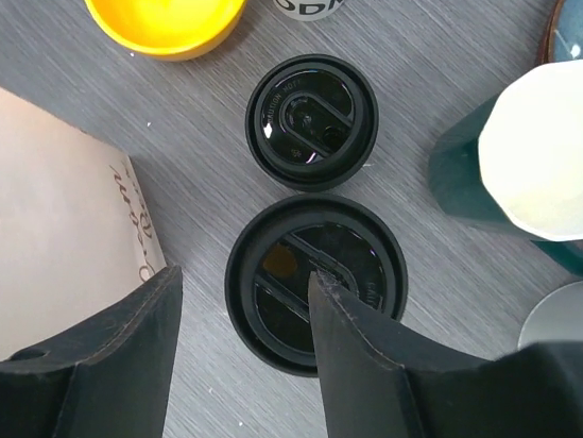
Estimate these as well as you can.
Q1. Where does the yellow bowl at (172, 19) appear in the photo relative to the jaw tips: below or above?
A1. above

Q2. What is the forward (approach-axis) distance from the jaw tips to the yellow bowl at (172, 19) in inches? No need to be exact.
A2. approximately 9 inches

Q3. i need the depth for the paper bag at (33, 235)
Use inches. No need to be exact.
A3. approximately 6 inches

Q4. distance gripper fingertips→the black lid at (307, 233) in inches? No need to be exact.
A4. approximately 2 inches

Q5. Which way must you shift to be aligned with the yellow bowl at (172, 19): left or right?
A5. left

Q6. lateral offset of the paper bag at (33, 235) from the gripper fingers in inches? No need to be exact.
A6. 3 inches to the left

